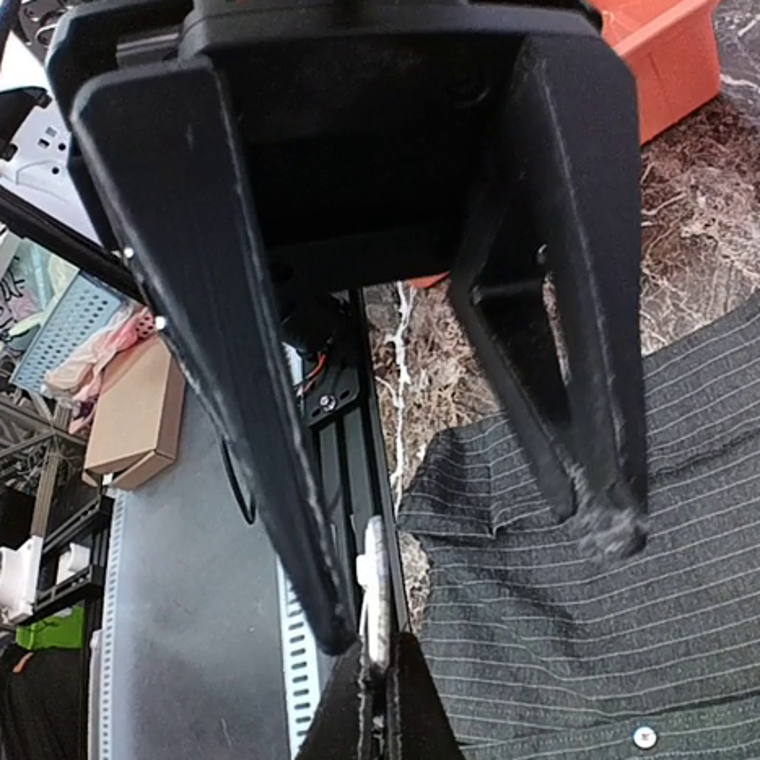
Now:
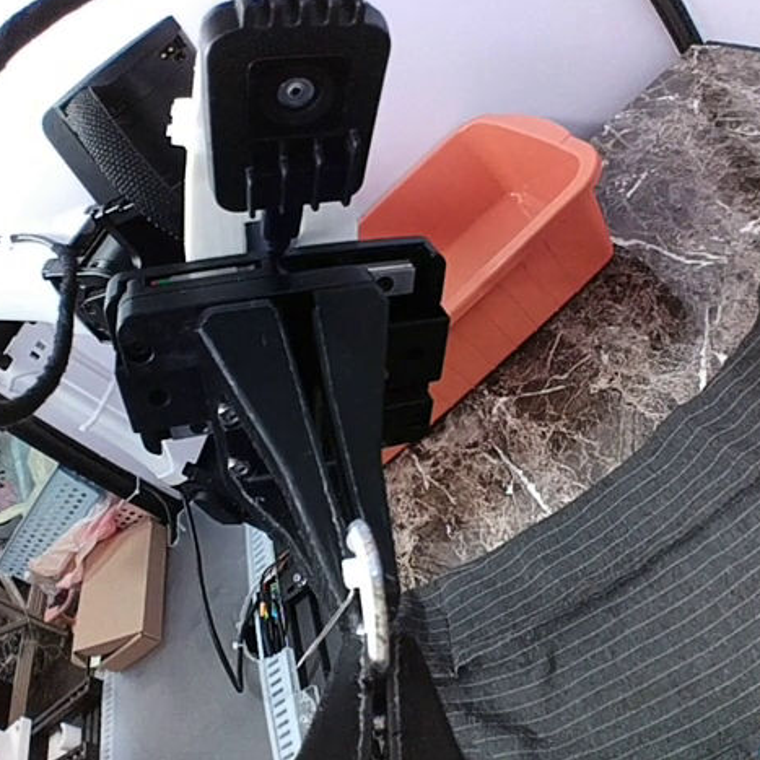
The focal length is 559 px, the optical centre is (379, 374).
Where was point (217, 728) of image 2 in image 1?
[224, 559]
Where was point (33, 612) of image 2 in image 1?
[59, 424]
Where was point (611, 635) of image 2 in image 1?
[674, 520]
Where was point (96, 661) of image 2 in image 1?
[108, 479]
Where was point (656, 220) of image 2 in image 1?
out of view
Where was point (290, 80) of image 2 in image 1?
moved
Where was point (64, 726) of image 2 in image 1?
[73, 546]
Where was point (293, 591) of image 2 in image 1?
[319, 415]
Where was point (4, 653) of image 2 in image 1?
[28, 466]
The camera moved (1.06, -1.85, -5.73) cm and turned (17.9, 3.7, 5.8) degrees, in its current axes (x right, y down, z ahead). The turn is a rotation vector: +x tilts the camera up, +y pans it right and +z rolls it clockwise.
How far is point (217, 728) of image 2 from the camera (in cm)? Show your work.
In image 1: (224, 559)
Lens distortion: too large to triangulate
Estimated depth ~ 47.2 cm
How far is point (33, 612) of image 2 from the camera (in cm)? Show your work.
In image 1: (59, 424)
Lens distortion: too large to triangulate
Estimated depth ~ 280.5 cm
